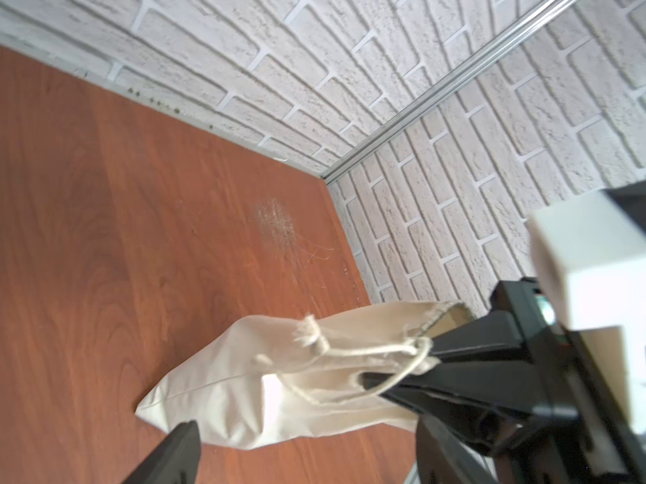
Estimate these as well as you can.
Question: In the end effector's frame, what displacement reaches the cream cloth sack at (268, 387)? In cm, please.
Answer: left 3 cm / down 7 cm / forward 8 cm

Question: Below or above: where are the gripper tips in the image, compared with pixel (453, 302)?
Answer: below

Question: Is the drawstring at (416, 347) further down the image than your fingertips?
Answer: no

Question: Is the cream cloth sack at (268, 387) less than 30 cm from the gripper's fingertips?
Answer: yes

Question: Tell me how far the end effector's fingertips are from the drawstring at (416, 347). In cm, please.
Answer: 7 cm

